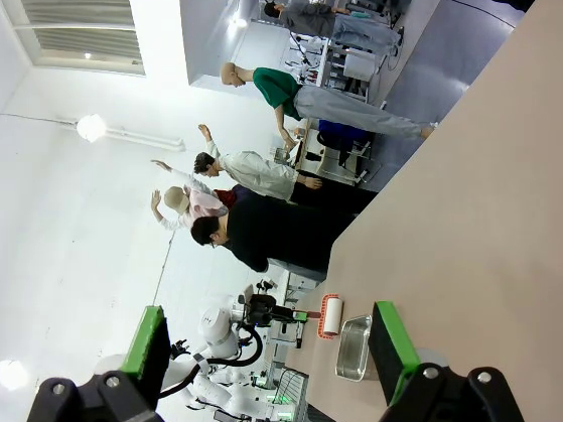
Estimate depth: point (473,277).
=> Approximately 1.4 ft
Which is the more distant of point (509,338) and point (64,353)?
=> Point (64,353)
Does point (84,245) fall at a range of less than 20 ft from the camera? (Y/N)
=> Y
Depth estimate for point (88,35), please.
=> Approximately 11.3 ft
